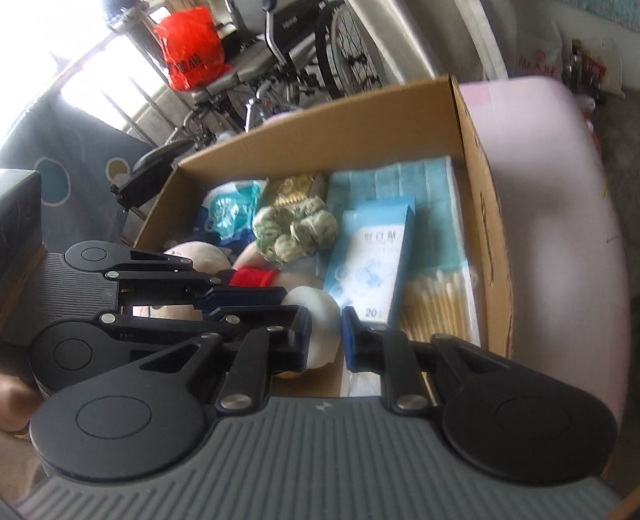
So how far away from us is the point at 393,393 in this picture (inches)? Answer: 2.4in
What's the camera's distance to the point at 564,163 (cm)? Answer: 28.0cm
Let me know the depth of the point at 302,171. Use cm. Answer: 35.7cm
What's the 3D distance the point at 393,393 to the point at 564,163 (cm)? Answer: 39.2cm
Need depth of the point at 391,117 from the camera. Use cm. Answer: 27.1cm
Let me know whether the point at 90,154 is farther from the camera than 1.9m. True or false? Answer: false
